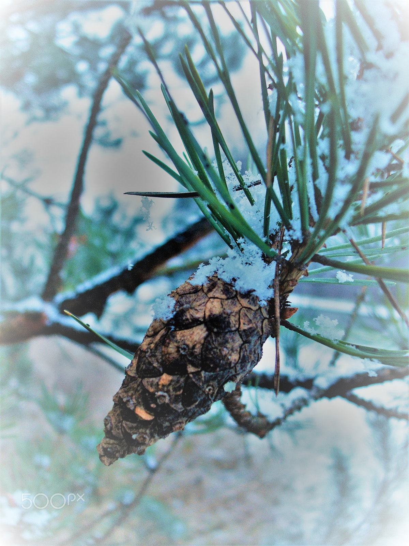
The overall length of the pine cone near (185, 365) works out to 4.0cm.
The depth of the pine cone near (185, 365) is 5.1cm.
